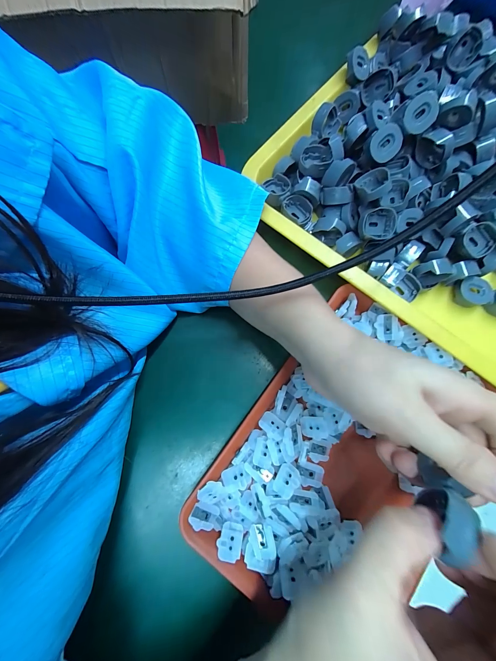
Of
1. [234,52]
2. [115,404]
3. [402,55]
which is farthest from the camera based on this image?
[234,52]

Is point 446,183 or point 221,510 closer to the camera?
point 221,510

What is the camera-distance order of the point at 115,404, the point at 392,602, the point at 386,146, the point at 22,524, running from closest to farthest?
1. the point at 392,602
2. the point at 22,524
3. the point at 115,404
4. the point at 386,146

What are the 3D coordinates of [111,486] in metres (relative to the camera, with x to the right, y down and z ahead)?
(-0.099, 0.114, 0.184)

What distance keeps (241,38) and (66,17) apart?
0.985 ft

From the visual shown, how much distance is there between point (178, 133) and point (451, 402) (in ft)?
0.83

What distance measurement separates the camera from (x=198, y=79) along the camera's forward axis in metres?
0.56

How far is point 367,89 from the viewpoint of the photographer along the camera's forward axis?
24.6 centimetres

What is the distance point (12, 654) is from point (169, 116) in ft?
1.09

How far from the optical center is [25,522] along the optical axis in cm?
12.4

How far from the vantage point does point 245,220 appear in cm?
18.8

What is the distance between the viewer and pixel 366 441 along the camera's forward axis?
209mm

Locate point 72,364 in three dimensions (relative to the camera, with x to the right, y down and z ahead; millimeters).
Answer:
(-109, 21, 157)

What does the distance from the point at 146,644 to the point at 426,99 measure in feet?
1.50

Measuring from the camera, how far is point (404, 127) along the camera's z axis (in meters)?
0.21

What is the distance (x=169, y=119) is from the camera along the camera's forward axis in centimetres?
19.2

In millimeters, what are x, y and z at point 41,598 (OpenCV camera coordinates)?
(-114, 147, 140)

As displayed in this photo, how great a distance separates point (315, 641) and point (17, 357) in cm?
19.8

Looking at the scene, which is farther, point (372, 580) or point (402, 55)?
point (402, 55)

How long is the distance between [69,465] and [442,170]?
365 mm

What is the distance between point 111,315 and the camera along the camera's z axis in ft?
0.59

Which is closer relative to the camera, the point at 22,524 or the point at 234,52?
the point at 22,524

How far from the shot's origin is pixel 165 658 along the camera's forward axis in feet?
0.56
